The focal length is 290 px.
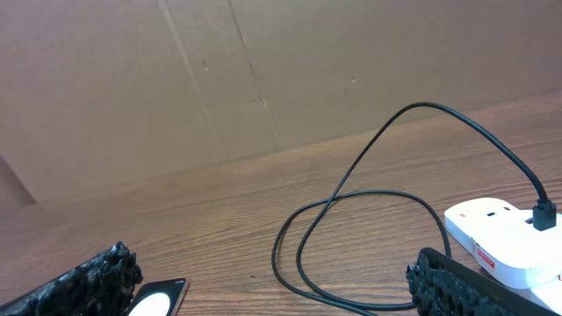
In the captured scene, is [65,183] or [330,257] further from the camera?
[65,183]

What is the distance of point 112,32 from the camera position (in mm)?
610

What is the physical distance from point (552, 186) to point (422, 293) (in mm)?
354

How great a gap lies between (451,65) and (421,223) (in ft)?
1.14

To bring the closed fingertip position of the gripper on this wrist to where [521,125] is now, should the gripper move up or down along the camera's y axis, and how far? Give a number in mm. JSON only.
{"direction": "up", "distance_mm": 83}

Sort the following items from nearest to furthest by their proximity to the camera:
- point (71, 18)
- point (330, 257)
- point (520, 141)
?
point (330, 257) < point (520, 141) < point (71, 18)

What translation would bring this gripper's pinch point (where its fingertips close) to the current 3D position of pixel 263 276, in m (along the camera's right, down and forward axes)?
(-0.017, 0.108, 0.243)

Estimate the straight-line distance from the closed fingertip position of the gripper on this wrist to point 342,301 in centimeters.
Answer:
22.0

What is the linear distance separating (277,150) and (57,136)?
60.5 centimetres

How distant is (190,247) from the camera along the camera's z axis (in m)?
0.43

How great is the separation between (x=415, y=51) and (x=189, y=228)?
517mm

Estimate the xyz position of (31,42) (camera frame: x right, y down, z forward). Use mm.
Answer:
(-573, -264, 654)

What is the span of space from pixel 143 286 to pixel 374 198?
33.8 cm

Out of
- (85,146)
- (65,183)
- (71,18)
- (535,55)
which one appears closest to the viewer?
(535,55)

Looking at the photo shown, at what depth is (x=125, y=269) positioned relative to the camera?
87mm

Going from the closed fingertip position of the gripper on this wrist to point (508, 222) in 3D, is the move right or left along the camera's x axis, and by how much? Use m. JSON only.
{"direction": "right", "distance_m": 0.194}

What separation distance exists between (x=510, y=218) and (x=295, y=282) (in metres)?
0.21

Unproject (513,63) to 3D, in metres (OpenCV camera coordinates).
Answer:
(0.420, -0.166, 0.505)

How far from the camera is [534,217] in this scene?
0.711 feet

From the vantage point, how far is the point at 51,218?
2.417 ft

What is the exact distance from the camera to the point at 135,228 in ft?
1.78

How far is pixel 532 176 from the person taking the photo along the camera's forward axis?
0.21 meters

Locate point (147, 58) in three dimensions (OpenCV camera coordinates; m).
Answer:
(-0.287, -0.216, 0.622)

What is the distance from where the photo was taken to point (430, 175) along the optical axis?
406 millimetres

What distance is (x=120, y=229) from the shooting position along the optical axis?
0.56 meters

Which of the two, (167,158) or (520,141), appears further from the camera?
(167,158)

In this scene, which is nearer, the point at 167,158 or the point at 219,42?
the point at 219,42
